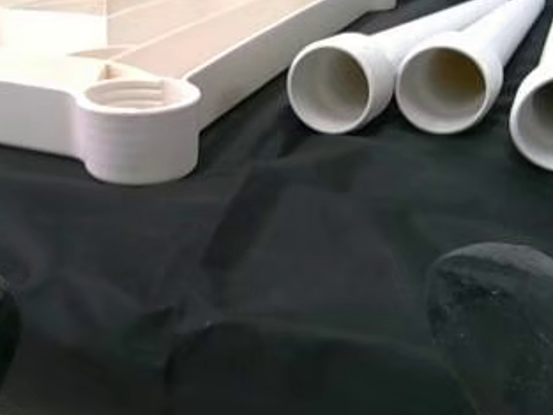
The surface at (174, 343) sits 23 centimeters from the camera.
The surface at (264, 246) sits 26 centimeters from the camera.
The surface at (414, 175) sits 32 centimeters from the camera.
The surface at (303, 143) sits 35 centimeters from the camera.
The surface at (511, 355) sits 9 centimeters from the camera.
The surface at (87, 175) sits 30 centimeters from the camera.
